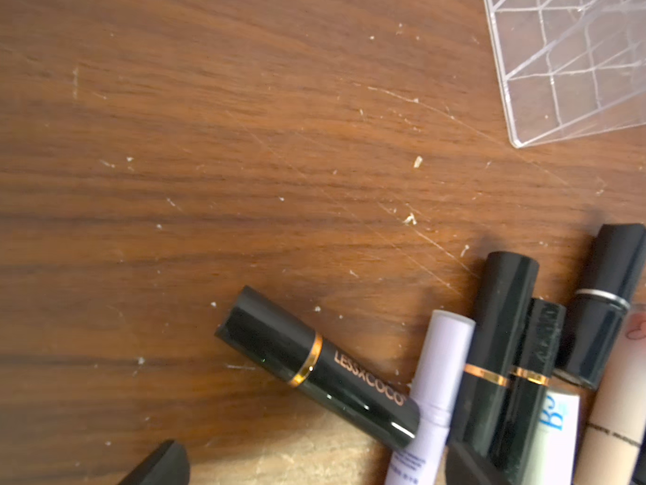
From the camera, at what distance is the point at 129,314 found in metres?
0.11

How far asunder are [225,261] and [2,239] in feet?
0.23

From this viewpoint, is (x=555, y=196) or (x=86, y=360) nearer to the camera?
(x=86, y=360)

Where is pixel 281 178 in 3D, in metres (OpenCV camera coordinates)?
(-0.016, -0.023, 0.126)

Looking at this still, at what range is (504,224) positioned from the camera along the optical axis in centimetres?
15.6

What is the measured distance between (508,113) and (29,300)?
0.21 metres

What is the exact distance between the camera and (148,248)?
0.360ft

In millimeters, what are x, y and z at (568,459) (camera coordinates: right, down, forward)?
(107, 89, 135)

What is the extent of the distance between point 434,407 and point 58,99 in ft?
0.56

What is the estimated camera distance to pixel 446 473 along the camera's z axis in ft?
0.29

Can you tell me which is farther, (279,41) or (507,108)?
(507,108)

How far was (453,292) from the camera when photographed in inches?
5.69

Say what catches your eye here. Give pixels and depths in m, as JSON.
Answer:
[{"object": "gold-banded black tube", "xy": [319, 373], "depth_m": 0.106}, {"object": "lavender lipstick", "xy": [421, 431], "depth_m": 0.119}]

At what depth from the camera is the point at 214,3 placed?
125 millimetres

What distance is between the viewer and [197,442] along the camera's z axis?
0.11 meters

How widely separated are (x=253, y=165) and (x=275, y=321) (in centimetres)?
5.6

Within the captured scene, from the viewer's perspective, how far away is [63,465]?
9.6cm

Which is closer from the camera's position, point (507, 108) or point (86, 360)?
point (86, 360)
